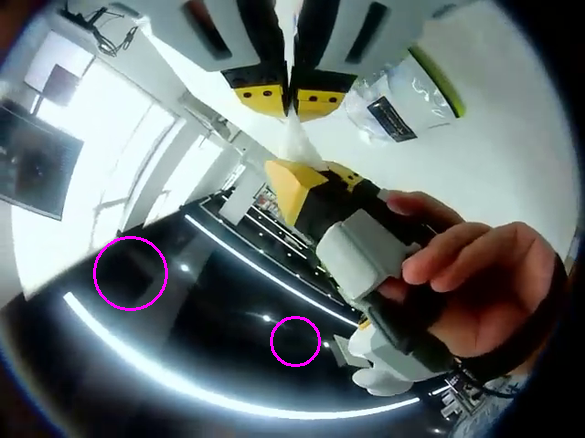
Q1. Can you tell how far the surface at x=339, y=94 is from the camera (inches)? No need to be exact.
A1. 3 inches

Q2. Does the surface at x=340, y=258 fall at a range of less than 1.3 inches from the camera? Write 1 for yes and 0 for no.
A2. 0

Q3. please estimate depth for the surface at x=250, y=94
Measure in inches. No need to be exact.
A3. 3 inches

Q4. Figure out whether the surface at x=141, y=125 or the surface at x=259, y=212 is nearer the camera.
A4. The surface at x=141, y=125

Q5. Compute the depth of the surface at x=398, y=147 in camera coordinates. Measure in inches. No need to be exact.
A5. 9 inches

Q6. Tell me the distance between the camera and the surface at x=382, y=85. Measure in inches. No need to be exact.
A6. 5 inches

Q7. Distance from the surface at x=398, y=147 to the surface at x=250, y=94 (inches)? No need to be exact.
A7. 9 inches

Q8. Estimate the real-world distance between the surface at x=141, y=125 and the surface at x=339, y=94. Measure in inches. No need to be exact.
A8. 77 inches

